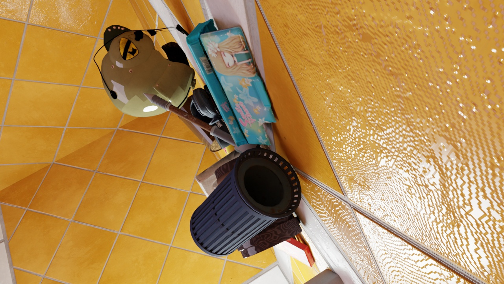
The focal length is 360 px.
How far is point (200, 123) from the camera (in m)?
0.812
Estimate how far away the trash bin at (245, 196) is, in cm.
73.5
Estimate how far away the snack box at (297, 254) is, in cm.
107.9
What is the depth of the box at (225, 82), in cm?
64.3
